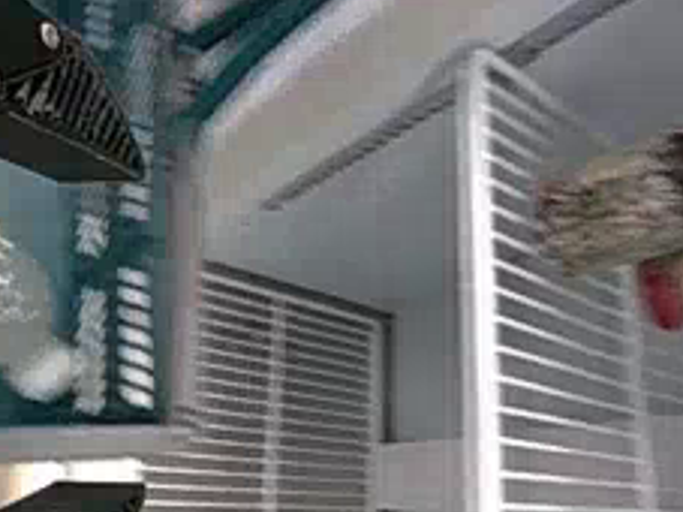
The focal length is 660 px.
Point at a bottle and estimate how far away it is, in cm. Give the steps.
Location: (651, 194)
Endpoints: (645, 145), (680, 244)
Size in the image = √((680 − 645)² + (244 − 145)²) = 105 px
True size ≈ 5.7 cm
Depth = focal length × true size ÷ size in the image = 660 × 5.7 ÷ 105 = 35.8 cm
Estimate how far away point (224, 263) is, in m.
0.801
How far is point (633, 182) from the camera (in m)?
0.344
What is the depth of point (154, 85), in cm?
24.6
